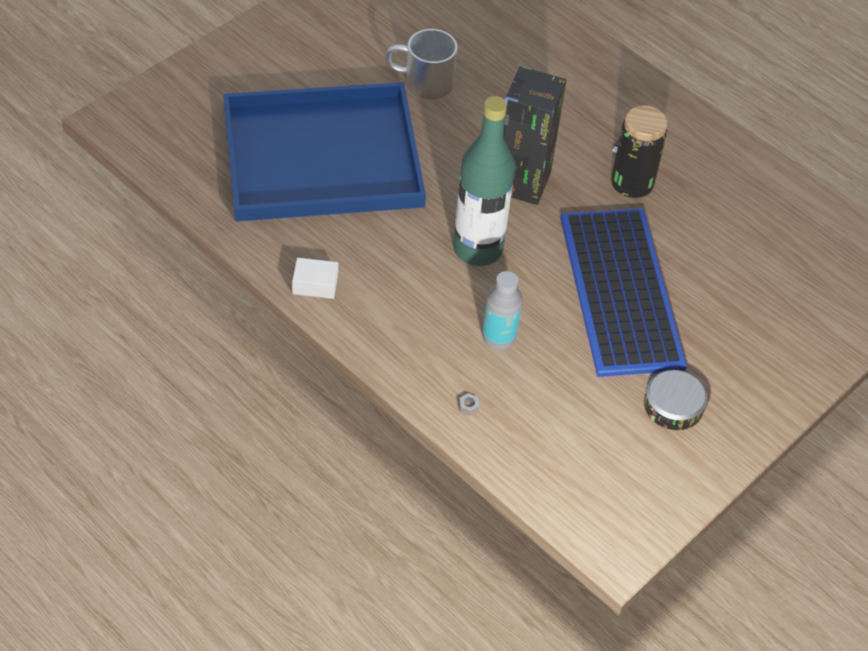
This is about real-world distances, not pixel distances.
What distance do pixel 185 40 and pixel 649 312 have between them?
1632mm

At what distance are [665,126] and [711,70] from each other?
128.0cm

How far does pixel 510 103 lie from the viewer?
2319mm

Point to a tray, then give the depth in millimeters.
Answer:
(322, 151), 2504 millimeters

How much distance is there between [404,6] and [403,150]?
1.118 feet

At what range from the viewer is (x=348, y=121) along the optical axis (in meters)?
2.547

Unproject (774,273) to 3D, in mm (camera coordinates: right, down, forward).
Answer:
(514, -79, 2409)

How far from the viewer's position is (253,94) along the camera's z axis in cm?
253.8

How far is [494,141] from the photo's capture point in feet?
7.234

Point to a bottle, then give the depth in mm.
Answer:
(484, 191), 2253 mm

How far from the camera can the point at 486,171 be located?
2230 mm

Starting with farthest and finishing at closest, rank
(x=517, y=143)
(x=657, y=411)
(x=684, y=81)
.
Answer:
(x=684, y=81)
(x=517, y=143)
(x=657, y=411)

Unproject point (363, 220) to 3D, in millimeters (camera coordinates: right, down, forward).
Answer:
(-107, -159, 2426)

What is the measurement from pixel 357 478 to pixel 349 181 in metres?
0.659

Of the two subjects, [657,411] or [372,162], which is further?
[372,162]

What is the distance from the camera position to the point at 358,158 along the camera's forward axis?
2499mm

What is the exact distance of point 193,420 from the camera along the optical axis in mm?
2952

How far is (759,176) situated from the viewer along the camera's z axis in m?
2.529
